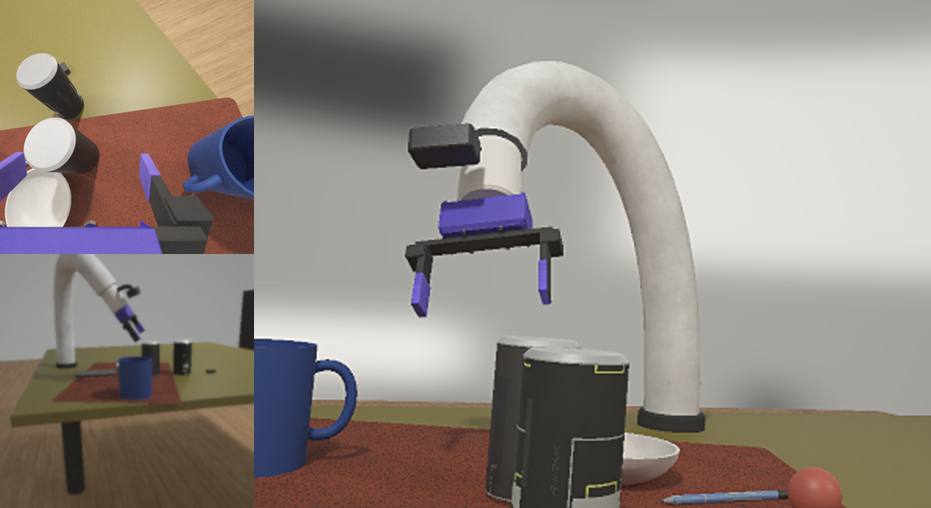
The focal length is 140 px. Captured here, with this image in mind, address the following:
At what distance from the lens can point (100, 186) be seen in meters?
0.250

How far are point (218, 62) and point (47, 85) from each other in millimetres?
1223

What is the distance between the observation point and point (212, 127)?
275 mm

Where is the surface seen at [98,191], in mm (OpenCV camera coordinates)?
(-53, 117, 247)

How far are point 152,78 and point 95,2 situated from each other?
1.098 ft

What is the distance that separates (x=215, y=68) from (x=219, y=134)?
109.4 centimetres

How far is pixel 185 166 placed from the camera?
0.836ft

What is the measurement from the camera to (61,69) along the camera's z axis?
0.687 feet

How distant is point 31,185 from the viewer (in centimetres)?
24.7

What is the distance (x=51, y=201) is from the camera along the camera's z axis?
241 mm

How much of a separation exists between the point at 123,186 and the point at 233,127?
0.191m

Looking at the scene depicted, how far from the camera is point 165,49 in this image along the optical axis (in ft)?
1.131

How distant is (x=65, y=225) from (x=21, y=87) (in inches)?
13.25

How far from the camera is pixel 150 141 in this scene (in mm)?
273

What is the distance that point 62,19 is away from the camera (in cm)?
41.1

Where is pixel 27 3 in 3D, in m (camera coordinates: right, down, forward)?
(-0.345, -0.429, 0.454)

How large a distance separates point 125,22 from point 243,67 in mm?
1034

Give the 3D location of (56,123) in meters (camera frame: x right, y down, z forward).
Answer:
(-0.086, -0.004, 0.162)
